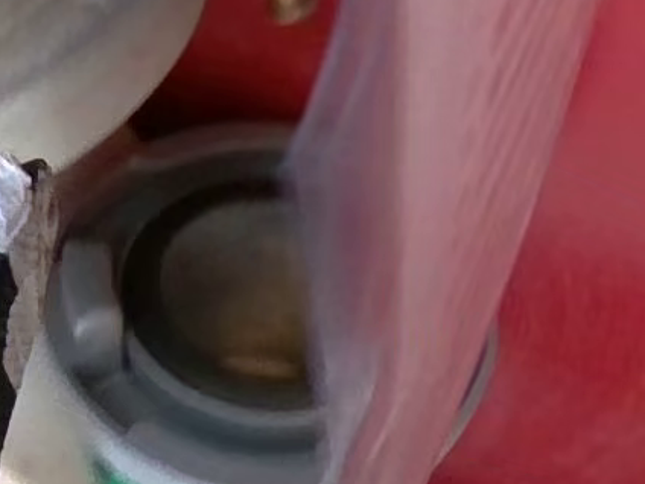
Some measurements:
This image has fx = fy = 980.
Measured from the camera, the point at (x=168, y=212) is 24.3 centimeters away.
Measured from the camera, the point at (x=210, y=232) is 24.2 centimeters away.
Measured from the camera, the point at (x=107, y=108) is 15.7 centimeters away.
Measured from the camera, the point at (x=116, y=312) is 22.3 centimeters away.
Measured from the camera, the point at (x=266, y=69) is 27.2 centimeters away.
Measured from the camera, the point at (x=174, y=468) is 21.5 centimeters away.
